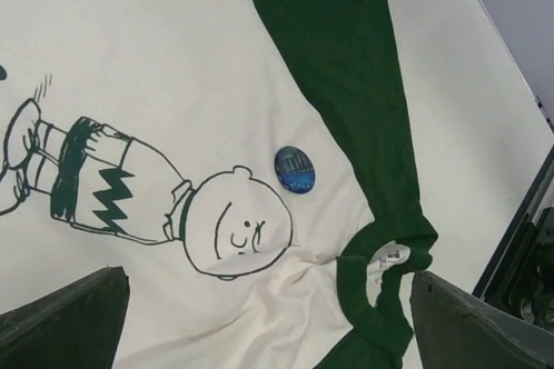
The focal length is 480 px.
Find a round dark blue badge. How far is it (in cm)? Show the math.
Position in the image: (292, 161)
Edges: (283, 148), (305, 192)
Size in pixels = sqrt((305 - 283)^2 + (192 - 148)^2) = 49 px
Actual size: about 4.2 cm
Depth = focal length * actual size / size in pixels = 480 * 4.2 / 49 = 41.1 cm
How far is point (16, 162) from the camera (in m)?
0.29
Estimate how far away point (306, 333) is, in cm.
38.8
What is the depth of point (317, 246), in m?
0.42
